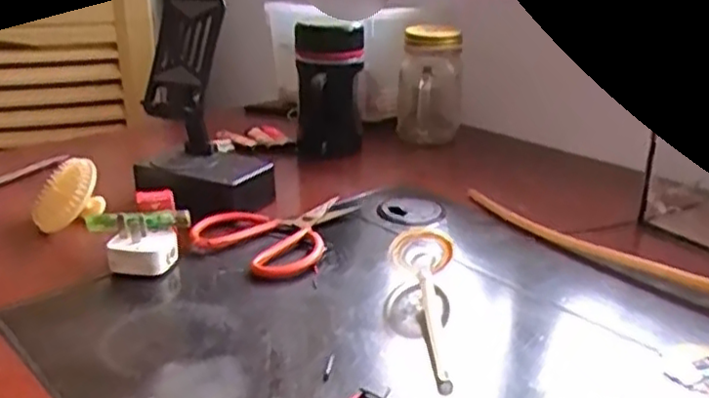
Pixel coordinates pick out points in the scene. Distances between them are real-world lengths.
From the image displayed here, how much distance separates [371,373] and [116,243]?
0.228 meters

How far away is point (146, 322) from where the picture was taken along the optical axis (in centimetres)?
47.6

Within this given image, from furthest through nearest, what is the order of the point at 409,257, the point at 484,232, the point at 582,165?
the point at 582,165 → the point at 484,232 → the point at 409,257

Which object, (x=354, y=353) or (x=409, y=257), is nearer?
(x=354, y=353)

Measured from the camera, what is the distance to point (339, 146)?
76.5 cm

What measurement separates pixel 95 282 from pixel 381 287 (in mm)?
211

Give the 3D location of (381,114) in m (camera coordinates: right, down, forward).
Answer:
(0.033, -0.105, 0.863)

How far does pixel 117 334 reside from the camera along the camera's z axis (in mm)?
457

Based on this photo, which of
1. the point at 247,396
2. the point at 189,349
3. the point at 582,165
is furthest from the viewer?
the point at 582,165

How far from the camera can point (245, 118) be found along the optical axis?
0.922 metres

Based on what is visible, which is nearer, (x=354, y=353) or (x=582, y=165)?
(x=354, y=353)

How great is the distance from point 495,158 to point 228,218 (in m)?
0.379

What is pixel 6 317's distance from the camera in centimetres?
50.1

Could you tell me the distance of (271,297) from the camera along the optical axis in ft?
1.660

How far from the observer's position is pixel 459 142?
2.738ft

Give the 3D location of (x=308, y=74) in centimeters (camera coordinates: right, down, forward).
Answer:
(-4.9, -13.2, 73.9)

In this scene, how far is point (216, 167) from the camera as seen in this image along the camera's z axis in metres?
0.641

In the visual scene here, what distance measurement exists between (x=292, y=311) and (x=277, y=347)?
47 mm

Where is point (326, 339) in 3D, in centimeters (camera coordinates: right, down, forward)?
(-1.8, 9.1, 45.0)

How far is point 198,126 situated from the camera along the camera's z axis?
626mm

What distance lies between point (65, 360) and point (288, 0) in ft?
2.240

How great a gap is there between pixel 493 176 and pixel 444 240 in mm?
363

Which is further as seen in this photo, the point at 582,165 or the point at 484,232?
the point at 582,165
